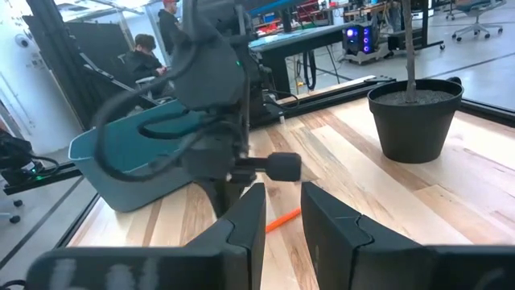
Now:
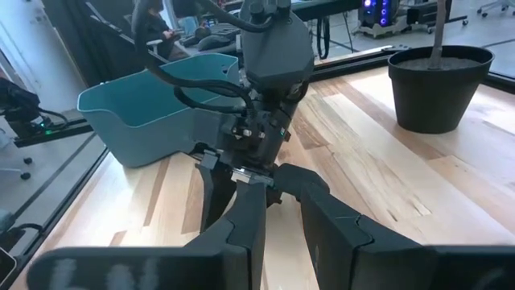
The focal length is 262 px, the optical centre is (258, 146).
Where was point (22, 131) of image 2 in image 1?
[13, 178]
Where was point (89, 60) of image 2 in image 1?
[82, 105]
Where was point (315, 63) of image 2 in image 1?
[303, 95]
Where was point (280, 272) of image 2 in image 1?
out of view
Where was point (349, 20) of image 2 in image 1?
[334, 49]
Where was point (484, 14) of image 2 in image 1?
[459, 39]
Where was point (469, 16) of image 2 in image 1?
[445, 41]
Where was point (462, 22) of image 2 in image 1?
[439, 46]
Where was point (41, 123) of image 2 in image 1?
[32, 169]
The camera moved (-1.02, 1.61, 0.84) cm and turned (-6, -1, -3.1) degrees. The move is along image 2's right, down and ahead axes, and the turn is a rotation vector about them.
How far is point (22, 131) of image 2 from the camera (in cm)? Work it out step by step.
In image 1: (13, 178)
Lens distortion: small
With the camera's turn undone = (13, 178) rotated by (6, 1, 3.1) degrees = (22, 137)
Disparity in y = 137 - 131 = 6 px, too small to triangulate
Depth by eye ≈ 62.4 cm
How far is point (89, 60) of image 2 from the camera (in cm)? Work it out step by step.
In image 1: (82, 105)
Lens distortion: small
With the camera's turn undone = (82, 105) rotated by (6, 1, 3.1) degrees = (88, 67)
Disparity in y = 67 - 60 = 7 px, too small to triangulate
Depth by eye ≈ 56.5 cm
